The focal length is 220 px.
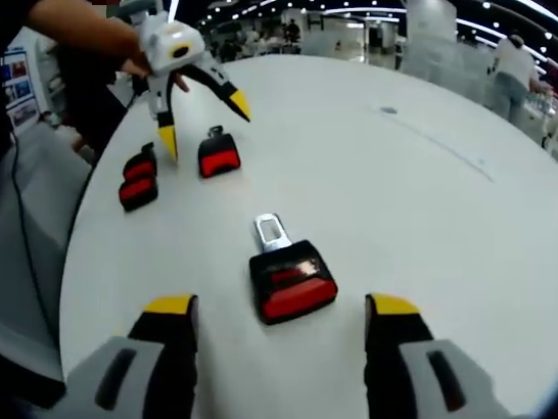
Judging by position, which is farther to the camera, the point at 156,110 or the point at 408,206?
the point at 156,110

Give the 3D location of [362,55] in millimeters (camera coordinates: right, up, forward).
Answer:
(2138, 3816, 4111)

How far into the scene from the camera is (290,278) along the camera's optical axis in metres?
0.12

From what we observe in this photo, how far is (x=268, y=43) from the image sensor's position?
430.2 cm

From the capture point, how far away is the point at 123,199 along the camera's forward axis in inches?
8.33

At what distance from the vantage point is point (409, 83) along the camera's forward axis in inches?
23.78

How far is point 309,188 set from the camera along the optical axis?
0.744 feet

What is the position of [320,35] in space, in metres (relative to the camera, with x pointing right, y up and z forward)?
(0.386, 1.534, 1.429)

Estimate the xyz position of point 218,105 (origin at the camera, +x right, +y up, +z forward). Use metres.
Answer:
(-0.150, 0.258, 0.479)

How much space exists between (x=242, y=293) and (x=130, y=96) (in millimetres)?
1418

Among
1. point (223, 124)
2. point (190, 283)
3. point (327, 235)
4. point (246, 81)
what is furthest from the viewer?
point (246, 81)

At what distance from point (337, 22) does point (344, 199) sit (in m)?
6.05

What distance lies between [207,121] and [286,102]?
176 millimetres

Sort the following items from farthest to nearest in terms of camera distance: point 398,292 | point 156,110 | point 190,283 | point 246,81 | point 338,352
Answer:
point 246,81, point 156,110, point 190,283, point 398,292, point 338,352

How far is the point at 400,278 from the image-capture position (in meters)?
0.14

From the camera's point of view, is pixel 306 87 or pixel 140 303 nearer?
pixel 140 303

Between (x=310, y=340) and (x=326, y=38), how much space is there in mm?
2084

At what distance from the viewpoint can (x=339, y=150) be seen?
0.903 feet

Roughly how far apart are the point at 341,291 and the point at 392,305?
62 millimetres

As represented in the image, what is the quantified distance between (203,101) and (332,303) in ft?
1.97

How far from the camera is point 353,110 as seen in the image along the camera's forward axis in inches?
14.96

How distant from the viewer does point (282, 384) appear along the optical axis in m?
0.10

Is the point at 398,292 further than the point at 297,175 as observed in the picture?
No
